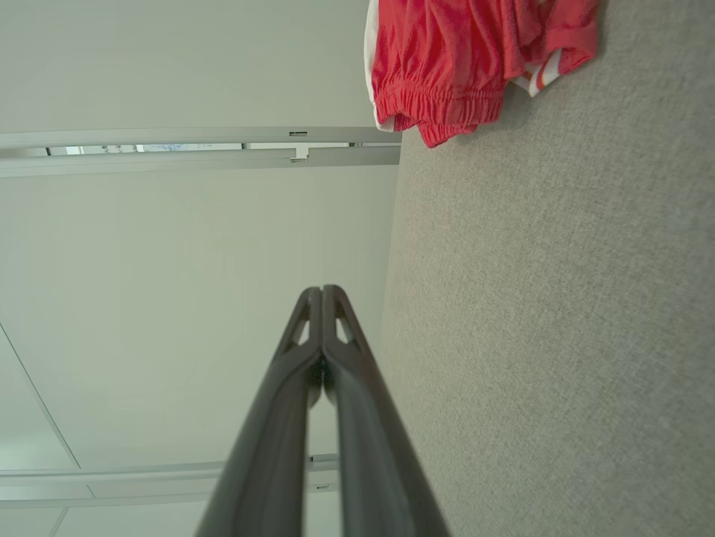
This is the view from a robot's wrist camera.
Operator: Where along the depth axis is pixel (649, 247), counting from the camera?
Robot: 15.1 cm.
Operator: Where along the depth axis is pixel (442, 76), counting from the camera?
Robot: 19.2 cm.
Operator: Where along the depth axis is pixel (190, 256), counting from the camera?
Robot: 80.9 cm.
